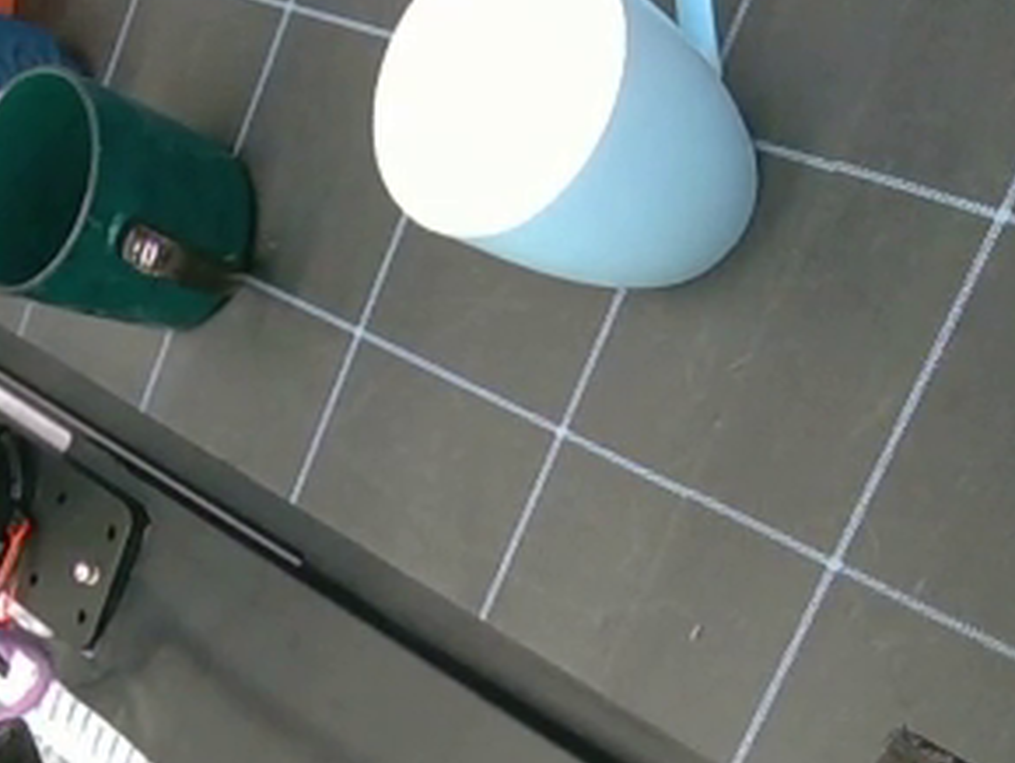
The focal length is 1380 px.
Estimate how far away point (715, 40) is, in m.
0.411
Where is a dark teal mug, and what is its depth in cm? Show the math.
Location: (103, 211)
Edge pixels: (56, 306), (153, 112)
Span in the image = √((153 - 56)² + (306 - 112)²) = 217 px
Real span ≈ 8.3 cm
Distance from the camera = focal length · real span / span in the image = 1380 · 8.3 / 217 = 52.8 cm
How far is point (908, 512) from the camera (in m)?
0.392
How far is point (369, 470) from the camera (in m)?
0.517
